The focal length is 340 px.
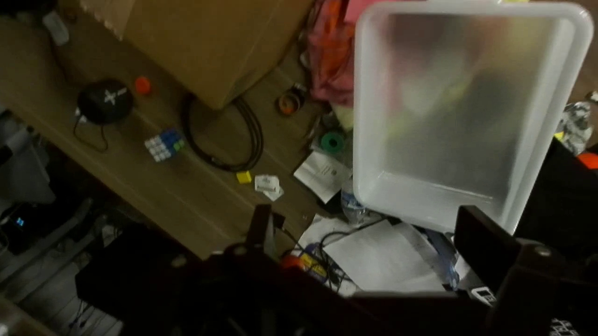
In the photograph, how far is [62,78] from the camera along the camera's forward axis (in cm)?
88.5

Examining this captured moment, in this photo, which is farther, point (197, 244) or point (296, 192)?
point (197, 244)

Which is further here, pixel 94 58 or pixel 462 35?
pixel 94 58

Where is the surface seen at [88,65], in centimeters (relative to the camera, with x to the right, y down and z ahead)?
(-51.6, -25.6, 83.6)

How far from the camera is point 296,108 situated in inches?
27.84

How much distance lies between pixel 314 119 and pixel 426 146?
0.228m

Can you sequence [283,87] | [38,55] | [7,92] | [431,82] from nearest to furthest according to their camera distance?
[431,82], [283,87], [38,55], [7,92]

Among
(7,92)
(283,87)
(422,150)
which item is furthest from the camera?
(7,92)

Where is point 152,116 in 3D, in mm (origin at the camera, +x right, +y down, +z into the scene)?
(-368, -133, 853)

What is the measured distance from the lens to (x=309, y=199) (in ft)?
2.717

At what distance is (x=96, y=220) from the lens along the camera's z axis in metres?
2.471

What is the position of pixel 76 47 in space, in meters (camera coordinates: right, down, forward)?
(-0.535, -0.292, 0.820)

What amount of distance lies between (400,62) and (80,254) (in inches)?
109.74

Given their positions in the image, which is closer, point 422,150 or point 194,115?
point 422,150

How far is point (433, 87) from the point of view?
56.5 cm

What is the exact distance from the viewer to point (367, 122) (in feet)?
1.930

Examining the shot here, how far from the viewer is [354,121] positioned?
56.3 cm

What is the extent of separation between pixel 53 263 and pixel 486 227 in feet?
9.707

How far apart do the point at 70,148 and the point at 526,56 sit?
3.745 feet

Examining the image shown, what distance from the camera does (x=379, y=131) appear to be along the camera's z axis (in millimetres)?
645

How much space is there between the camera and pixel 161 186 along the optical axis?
97.5 cm

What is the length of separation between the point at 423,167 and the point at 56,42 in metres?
0.896

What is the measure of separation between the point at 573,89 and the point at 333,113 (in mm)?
390
